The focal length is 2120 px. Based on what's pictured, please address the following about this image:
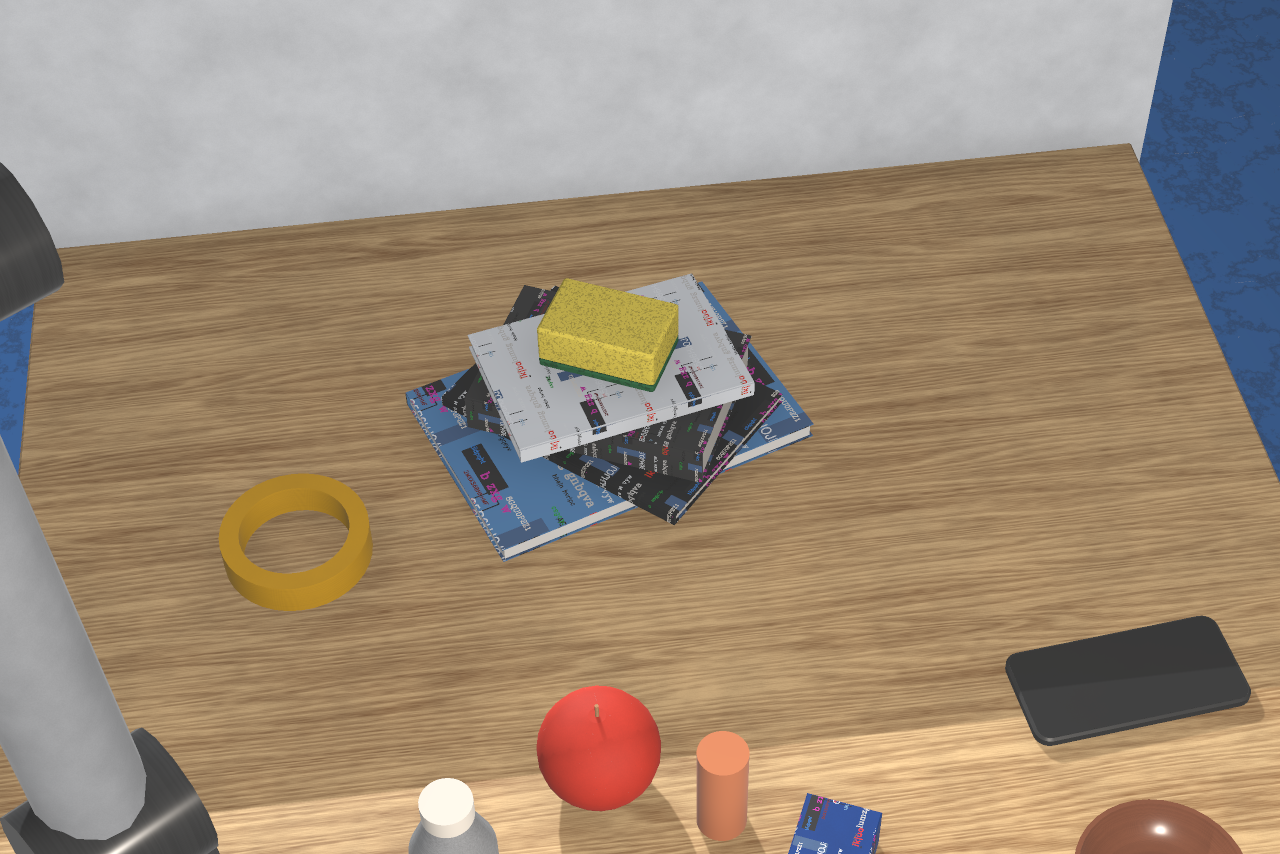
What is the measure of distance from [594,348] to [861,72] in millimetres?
360

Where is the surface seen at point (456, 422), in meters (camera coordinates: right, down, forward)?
(-0.133, -0.003, 1.531)

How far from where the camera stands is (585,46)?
160.3cm

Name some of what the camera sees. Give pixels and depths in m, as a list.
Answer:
- cylinder (722,785): 1.263 m

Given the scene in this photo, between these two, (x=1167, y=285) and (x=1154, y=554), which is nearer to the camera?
(x=1154, y=554)

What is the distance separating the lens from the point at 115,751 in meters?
1.15

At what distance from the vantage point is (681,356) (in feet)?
4.92

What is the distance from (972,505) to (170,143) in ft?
2.19

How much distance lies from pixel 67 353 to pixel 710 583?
1.749 ft

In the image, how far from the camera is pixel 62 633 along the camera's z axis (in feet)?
3.58

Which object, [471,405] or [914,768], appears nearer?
[914,768]

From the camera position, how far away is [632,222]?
169.2 cm

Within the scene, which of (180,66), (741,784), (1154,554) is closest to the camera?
(741,784)

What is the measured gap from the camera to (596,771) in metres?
1.28

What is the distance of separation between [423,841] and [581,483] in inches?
15.17

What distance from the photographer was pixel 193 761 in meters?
1.35

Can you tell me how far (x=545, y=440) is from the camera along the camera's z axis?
144.7cm

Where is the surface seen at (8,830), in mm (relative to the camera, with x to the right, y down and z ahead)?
(-356, 227, 1192)
